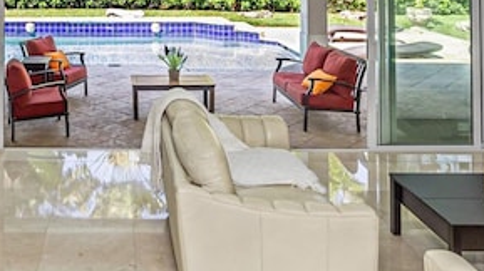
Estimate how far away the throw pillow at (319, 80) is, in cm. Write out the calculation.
Opposite edges: (302, 82), (335, 82)
Physical size ≈ 36.2 cm
Size in pixels = 335 - 302 = 33 px
Focal length ≈ 710 px
Depth = focal length * physical size / size in pixels = 710 * 36.2 / 33 = 778.8 cm
